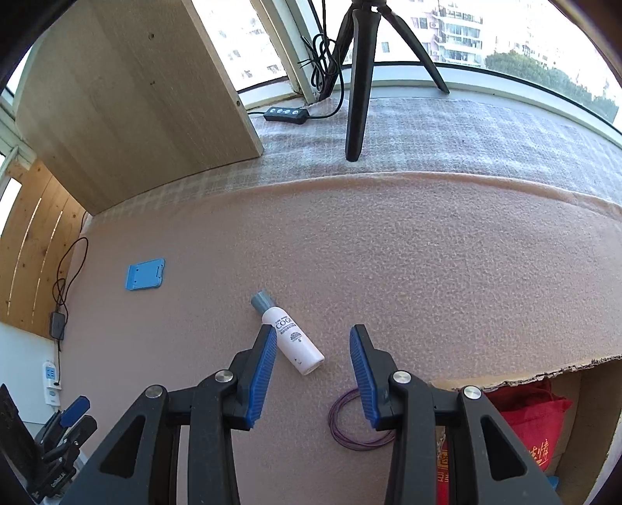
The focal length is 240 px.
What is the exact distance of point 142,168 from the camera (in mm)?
286

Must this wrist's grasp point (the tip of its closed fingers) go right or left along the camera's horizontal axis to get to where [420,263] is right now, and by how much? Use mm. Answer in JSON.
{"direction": "right", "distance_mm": 81}

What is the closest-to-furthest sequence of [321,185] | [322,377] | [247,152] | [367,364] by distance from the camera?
[367,364] < [322,377] < [321,185] < [247,152]

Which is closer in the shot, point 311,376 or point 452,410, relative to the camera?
point 452,410

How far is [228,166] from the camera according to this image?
277mm

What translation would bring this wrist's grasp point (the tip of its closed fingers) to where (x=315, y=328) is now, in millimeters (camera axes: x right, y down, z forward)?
(1, 8, 48)

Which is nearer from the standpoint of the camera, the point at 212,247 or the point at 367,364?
the point at 367,364

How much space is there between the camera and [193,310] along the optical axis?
216 millimetres

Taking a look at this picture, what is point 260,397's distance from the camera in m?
0.076

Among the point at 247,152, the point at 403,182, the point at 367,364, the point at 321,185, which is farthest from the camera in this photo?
the point at 247,152

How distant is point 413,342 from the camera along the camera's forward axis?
0.503 ft

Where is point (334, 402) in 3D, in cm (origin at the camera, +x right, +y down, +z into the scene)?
(1.6, 9.6, 15.4)

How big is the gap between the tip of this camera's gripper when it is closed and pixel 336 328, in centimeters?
4.7

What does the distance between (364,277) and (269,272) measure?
8.0 cm

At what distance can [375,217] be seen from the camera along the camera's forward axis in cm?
19.2

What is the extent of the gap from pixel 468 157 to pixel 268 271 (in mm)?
230

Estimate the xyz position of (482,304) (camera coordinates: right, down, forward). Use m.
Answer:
(0.126, 0.026, 0.144)

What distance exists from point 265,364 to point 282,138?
261 mm

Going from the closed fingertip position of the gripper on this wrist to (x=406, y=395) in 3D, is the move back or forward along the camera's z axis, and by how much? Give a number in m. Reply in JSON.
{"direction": "back", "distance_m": 0.063}

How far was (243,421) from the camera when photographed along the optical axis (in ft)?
0.205

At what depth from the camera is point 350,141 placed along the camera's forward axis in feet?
0.685

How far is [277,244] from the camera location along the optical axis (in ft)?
0.693

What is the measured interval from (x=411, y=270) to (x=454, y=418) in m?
0.123

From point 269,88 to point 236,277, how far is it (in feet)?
0.993

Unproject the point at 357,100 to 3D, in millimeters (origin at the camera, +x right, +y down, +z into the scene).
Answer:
(41, -154, 176)

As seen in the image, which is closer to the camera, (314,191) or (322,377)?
(322,377)

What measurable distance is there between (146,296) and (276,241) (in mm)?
187
